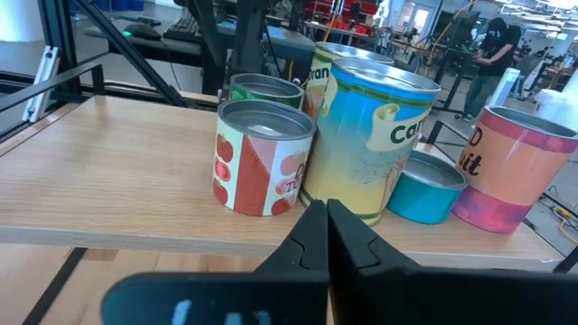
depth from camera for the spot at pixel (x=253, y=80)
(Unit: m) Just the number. 0.252
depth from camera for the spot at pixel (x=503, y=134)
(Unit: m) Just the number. 0.207
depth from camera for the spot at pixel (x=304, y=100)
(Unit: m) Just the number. 0.260
